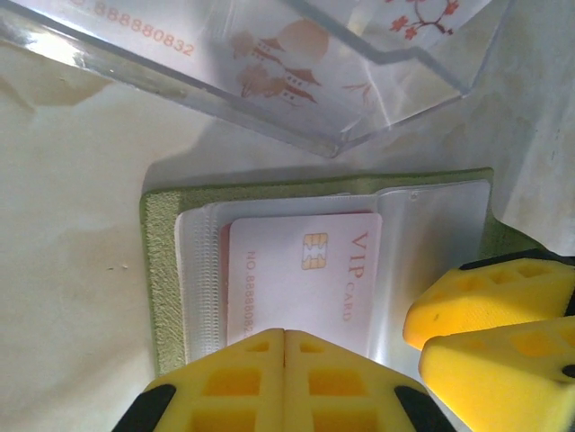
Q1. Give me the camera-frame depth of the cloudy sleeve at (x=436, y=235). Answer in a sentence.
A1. The depth of the cloudy sleeve at (x=436, y=235) is 17 centimetres.

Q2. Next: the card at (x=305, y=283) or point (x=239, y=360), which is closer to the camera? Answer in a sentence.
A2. Checking the card at (x=305, y=283) against point (x=239, y=360), the one with less depth is point (x=239, y=360).

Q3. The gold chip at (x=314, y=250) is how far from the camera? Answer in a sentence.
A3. The distance between the lens and the gold chip at (x=314, y=250) is 12 centimetres.

